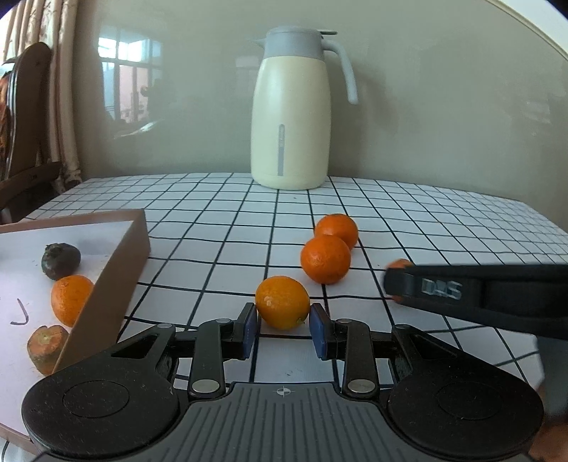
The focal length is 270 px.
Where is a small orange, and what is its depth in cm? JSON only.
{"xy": [283, 303], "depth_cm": 14.1}
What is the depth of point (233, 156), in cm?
52.9
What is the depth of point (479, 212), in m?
0.394
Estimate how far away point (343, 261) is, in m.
0.201
